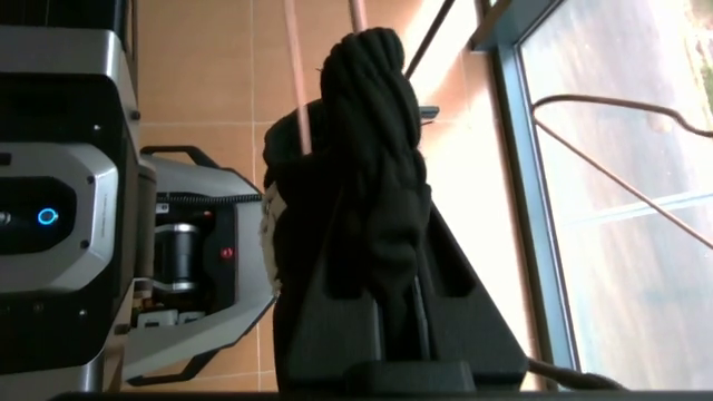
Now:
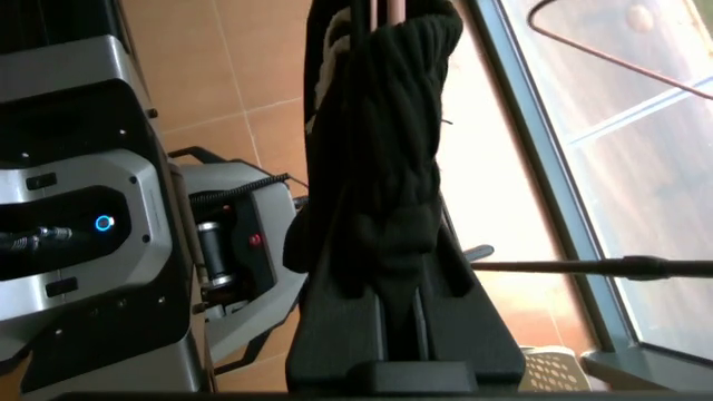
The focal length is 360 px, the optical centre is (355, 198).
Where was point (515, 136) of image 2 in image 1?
[511, 209]
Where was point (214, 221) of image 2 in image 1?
[192, 223]
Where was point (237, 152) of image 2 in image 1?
[236, 160]
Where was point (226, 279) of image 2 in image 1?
[188, 285]
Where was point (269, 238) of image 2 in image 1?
[241, 255]
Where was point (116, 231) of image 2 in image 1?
[58, 227]
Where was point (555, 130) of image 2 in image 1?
[552, 208]
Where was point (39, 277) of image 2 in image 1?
out of view
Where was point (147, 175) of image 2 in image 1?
[107, 178]
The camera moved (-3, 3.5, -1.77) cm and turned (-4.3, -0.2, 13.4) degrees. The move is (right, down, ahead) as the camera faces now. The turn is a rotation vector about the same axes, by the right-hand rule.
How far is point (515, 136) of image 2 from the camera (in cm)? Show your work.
Same point in image 1: (511, 209)
Lens distortion: small
Corrected for the turn = (511, 209) rotated by (4.3, 0.2, -13.4) degrees = (508, 145)
Disparity in y = 145 - 136 = 9 px, too small to triangulate
Estimated depth ≈ 123.4 cm
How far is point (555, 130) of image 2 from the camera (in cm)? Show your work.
Same point in image 1: (552, 208)
Lens distortion: small
Corrected for the turn = (552, 208) rotated by (4.3, 0.2, -13.4) degrees = (548, 135)
Disparity in x = 548 - 555 = -7 px, too small to triangulate
Estimated depth ≈ 127.5 cm
